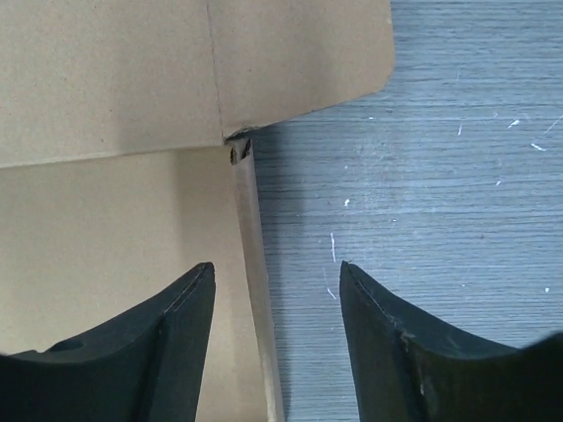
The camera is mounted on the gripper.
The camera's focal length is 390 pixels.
Check whether the distance from the camera to the spot at pixel 562,359 is below 0.02m. (Y/N)
Answer:
N
What distance separates the spot at pixel 291,360 from the camera in m? Digits only.
Answer:
0.221
I'd like the distance from the camera to the spot at pixel 471,287. In m, please. Digits only.
Answer:
0.210
Does the spot at pixel 271,131 appear closer to the camera than the spot at pixel 161,356 in this picture? (Y/N)
Answer:
N
Give me the direct distance from the spot at pixel 156,309 to the spot at pixel 471,287. In m, please. Digits only.
Answer:
0.177
nearer the camera? the spot at pixel 492,38 or the spot at pixel 156,309
Answer:
spot at pixel 156,309
What is the Euclidean distance between the spot at pixel 562,359 and the spot at pixel 492,38 in m? Digits only.
Answer:
0.177
